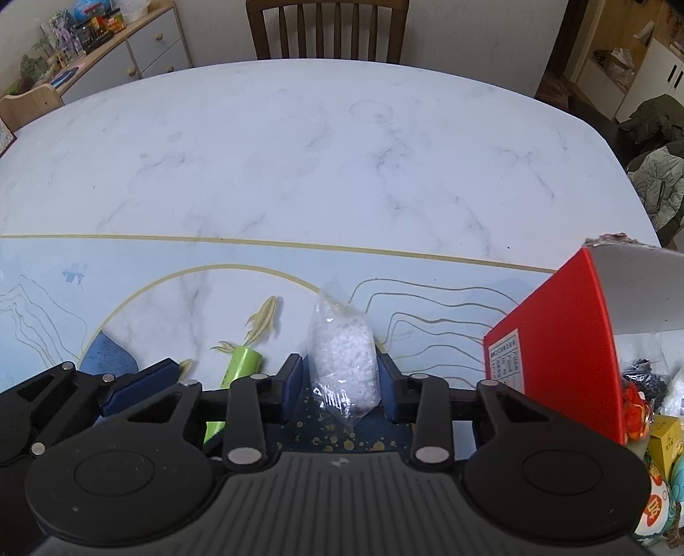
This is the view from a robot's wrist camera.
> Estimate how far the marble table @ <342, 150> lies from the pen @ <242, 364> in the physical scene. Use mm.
199 millimetres
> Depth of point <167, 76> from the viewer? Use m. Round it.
0.36 metres
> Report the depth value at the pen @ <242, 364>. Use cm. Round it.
16 centimetres
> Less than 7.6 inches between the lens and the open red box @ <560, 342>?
yes
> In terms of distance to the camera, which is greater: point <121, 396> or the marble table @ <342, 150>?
the marble table @ <342, 150>
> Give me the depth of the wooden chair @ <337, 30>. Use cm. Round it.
73 centimetres
